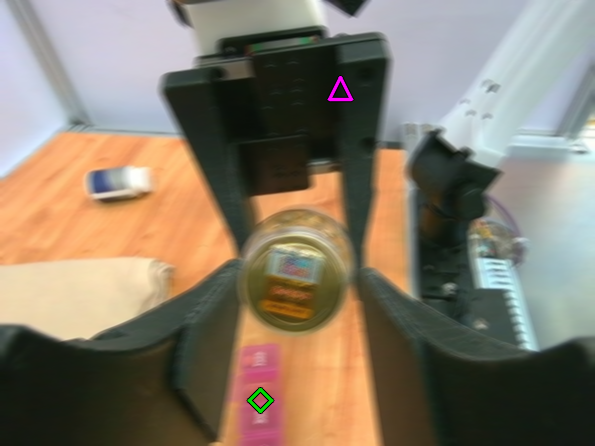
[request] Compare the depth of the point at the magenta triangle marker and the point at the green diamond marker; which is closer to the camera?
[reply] The point at the magenta triangle marker
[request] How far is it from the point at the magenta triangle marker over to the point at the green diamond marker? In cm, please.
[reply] ~30 cm
